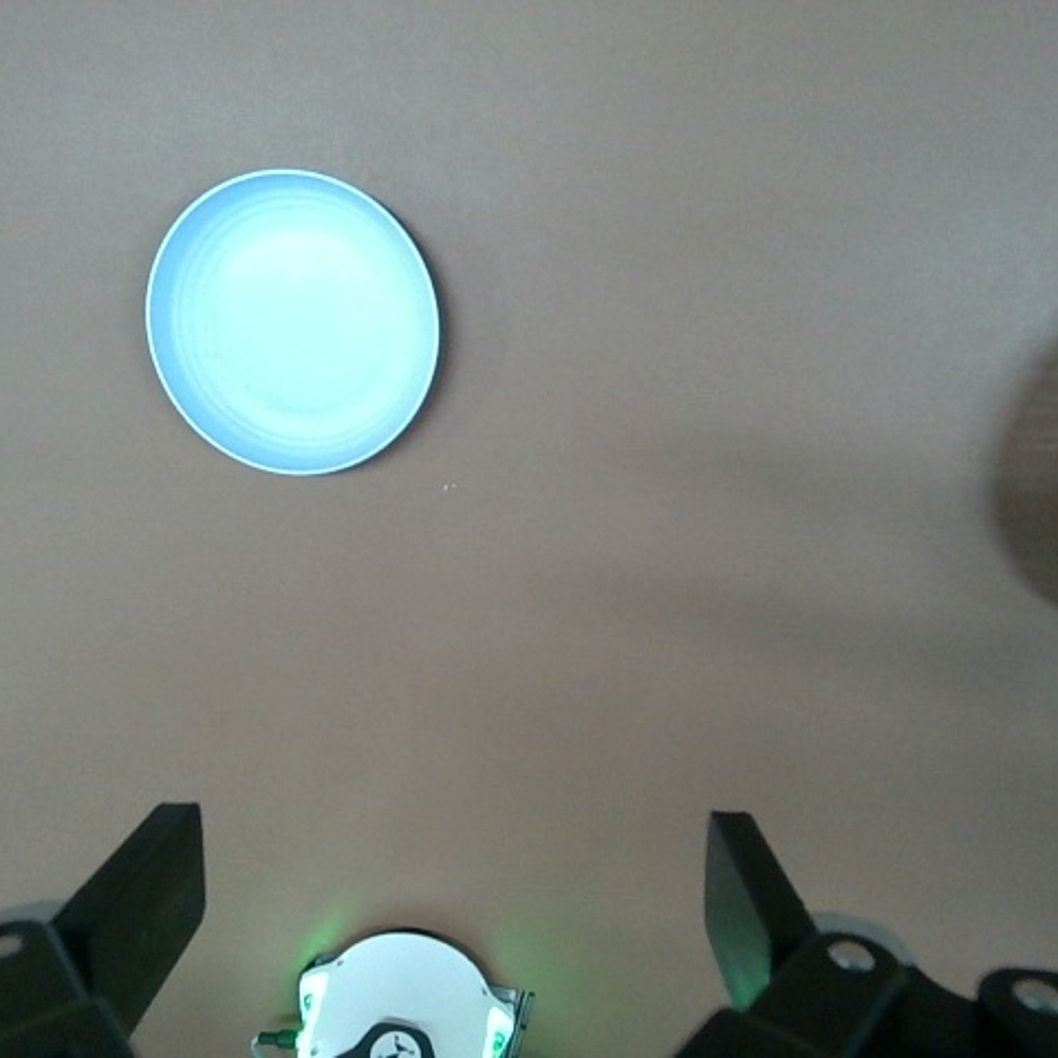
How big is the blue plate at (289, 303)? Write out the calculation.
True size ≈ 19.9 cm
Edges: (292, 170), (292, 472)
Size in pixels = 472 - 170 = 302 px
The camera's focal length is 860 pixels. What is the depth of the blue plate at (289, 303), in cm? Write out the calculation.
Distance from the camera = focal length * true size / size in pixels = 860 * 19.9 / 302 = 56.7 cm
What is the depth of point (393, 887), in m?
0.715
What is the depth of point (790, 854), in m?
0.683
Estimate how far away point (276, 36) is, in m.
0.543
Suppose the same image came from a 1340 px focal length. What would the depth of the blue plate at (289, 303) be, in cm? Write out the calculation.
Distance from the camera = focal length * true size / size in pixels = 1340 * 19.9 / 302 = 88.3 cm
